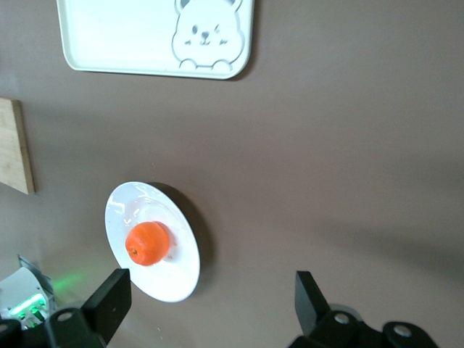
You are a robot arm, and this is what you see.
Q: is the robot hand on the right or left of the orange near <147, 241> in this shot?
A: Right
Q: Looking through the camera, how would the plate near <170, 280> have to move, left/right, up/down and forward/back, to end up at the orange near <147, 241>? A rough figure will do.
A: 25 mm left / 84 mm up / 50 mm back
